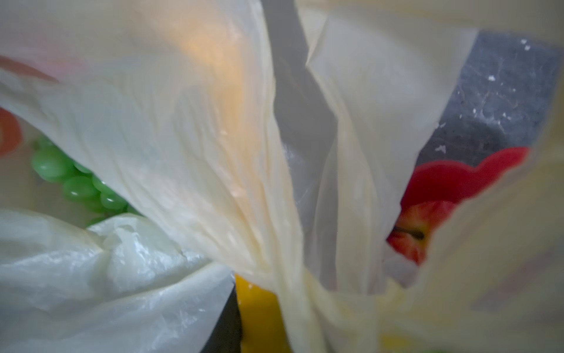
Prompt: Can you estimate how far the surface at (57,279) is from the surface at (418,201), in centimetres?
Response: Approximately 23.5 centimetres.

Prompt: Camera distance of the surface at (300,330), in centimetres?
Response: Approximately 6.6 centimetres.

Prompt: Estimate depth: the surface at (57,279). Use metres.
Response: Approximately 0.103 metres.

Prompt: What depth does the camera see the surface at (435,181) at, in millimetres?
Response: Approximately 150 millimetres.

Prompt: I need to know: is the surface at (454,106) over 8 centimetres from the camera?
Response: Yes.

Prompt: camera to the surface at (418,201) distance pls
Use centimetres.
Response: Approximately 15.4 centimetres.

